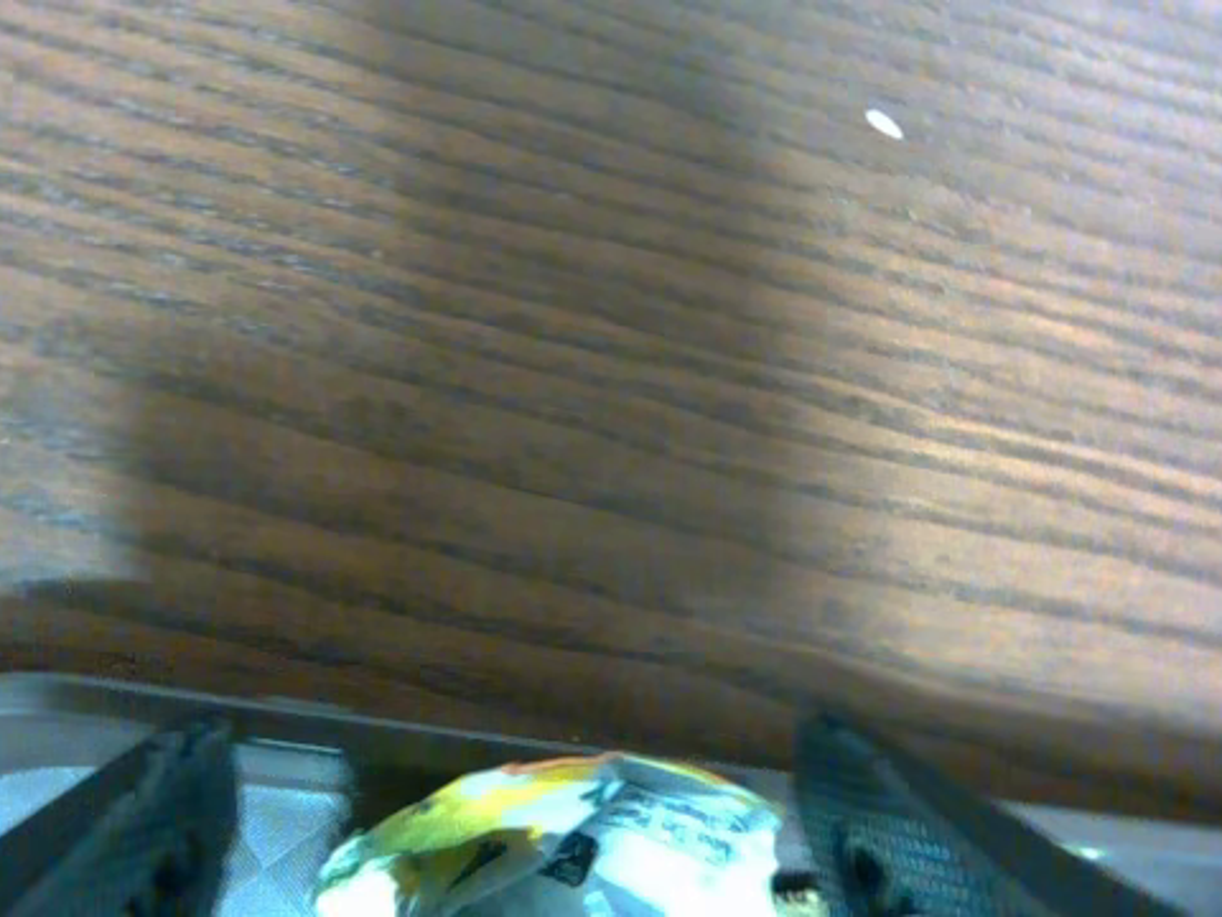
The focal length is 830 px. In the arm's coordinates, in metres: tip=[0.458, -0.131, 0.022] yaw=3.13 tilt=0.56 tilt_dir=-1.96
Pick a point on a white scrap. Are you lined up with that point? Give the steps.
White scrap: at (877, 115)
Going straight down, the gripper lands at: (457, 697)
Error right in the image ≈ 0.072 m
Error up in the image ≈ 0.097 m
Image right, in the arm's axes = (cos(yaw), sin(yaw)) = (cos(3.13), sin(3.13)) = (-1.000, 0.012)
Image up, in the arm's axes = (-sin(yaw), cos(yaw)) = (-0.012, -1.000)
Move = error right × image right + error up × image up = 0.072 × (-1.000, 0.012) + 0.097 × (-0.012, -1.000) = (-0.073, -0.096) m
Goal = tip + move = (0.458, -0.131) + (-0.073, -0.096) = (0.385, -0.227) m
Length of the move = √((-0.073)² + (-0.096)²) = 0.121 m
Lined up (within 0.02 m)? 0.121 ≥ 0.02, so no
